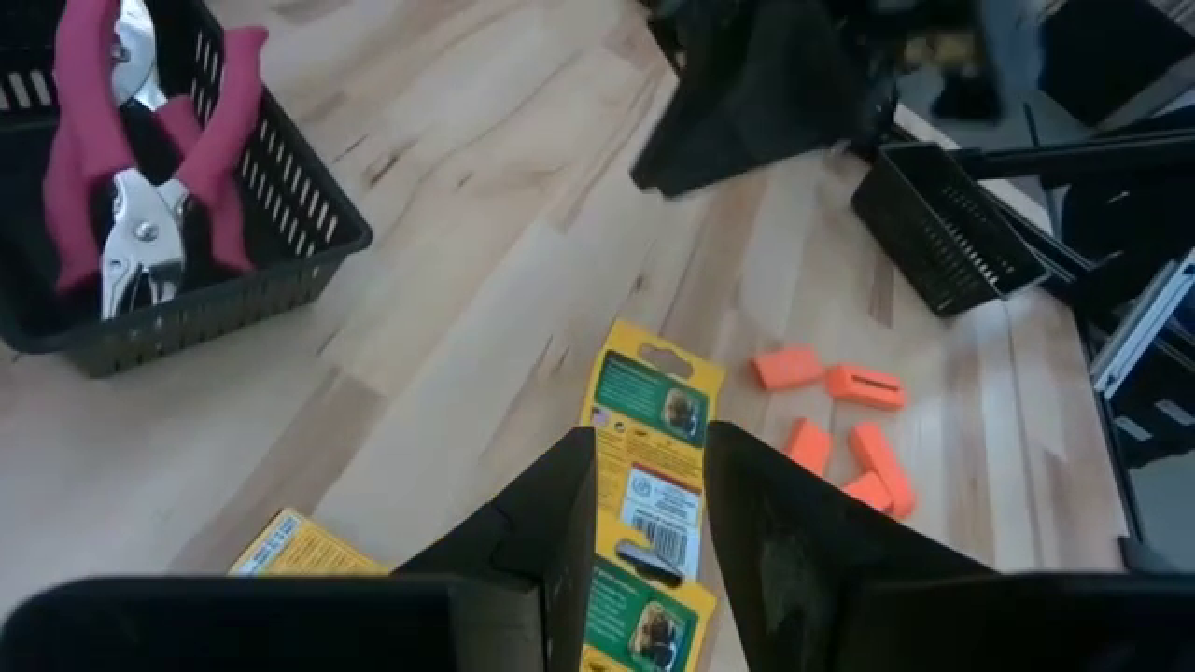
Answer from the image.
Prompt: Teleop here, how wide is the black slotted basket at pixel (947, 239) so I can set the jaws?
[A] 2.3 cm [B] 4.2 cm [C] 14.4 cm [D] 7.8 cm
Response: [C]

Prompt: From this vantage point, how far off is the black slotted basket at pixel (947, 239)?
[A] 24.1 cm [B] 46.8 cm [C] 12.4 cm [D] 90.7 cm
Response: [B]

